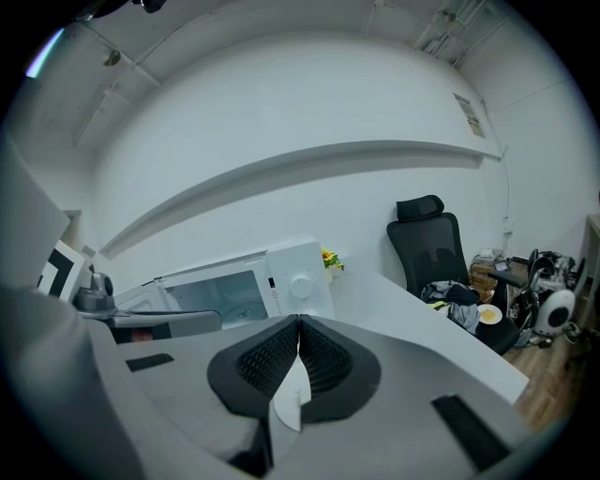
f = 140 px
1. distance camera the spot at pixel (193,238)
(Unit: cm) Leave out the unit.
95.4
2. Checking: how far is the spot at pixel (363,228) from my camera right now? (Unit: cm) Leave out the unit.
93.7
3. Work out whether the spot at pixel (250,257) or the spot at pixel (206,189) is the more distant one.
spot at pixel (206,189)
